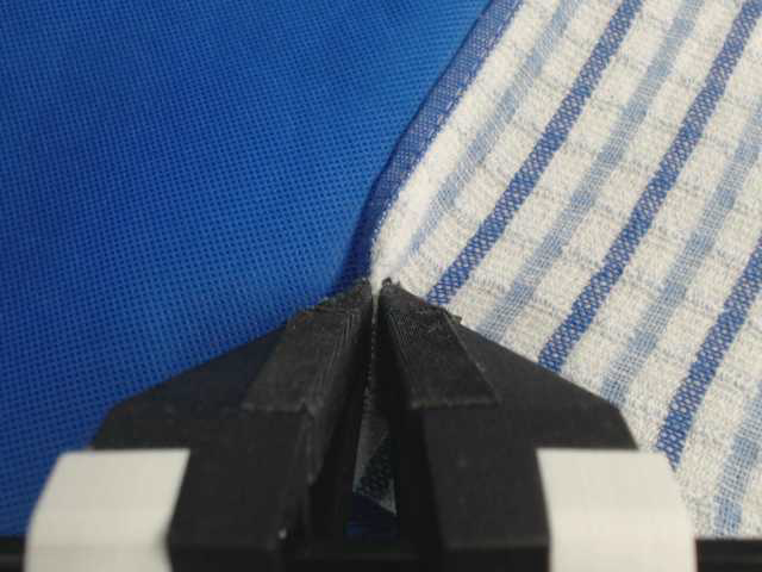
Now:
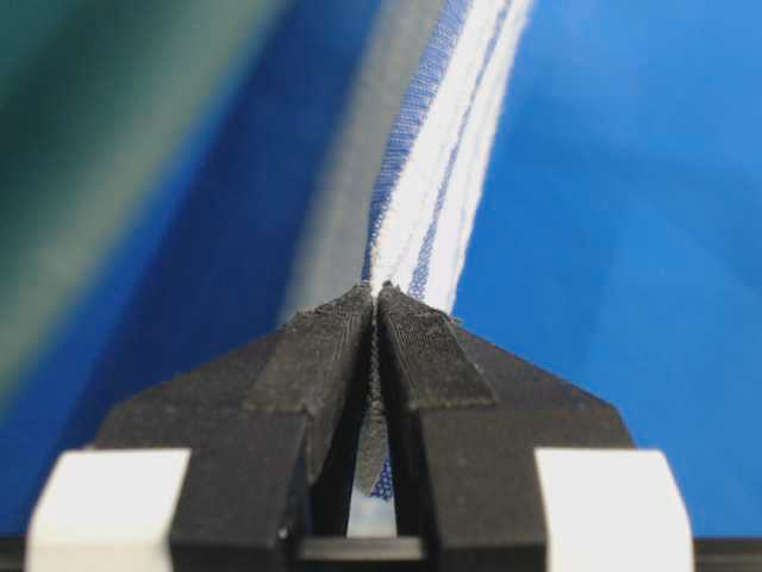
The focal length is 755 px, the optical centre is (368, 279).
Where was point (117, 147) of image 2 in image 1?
out of view
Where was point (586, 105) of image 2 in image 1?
out of view
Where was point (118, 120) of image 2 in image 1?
out of view
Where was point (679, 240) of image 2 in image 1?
out of view
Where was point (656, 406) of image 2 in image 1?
out of view
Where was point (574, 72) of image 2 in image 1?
out of view
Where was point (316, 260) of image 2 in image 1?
out of view
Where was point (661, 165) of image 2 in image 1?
out of view
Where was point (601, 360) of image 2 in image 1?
out of view
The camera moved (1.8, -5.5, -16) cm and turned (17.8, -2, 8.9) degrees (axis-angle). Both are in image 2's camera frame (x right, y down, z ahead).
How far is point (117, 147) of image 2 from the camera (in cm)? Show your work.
Same point in image 1: out of view, so can't triangulate
Estimated depth ≈ 41.7 cm
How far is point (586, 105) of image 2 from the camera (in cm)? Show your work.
Same point in image 1: out of view, so can't triangulate
Estimated depth ≈ 38.6 cm
